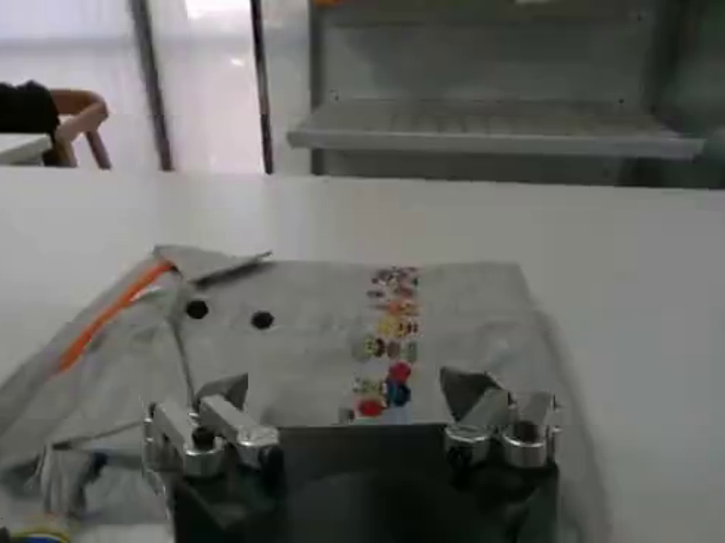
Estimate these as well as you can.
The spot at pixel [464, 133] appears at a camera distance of 1134 millimeters.
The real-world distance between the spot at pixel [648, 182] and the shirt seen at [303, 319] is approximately 1375 millimeters.
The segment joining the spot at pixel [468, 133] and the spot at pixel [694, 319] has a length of 857 millimeters.
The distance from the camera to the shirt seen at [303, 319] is 283 millimeters.
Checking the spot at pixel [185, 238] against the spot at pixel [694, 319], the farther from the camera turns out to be the spot at pixel [185, 238].
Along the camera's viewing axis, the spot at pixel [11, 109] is 1625 millimeters out.
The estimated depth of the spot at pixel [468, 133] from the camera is 1133 millimeters.
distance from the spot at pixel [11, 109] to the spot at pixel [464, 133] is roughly 1550 millimeters
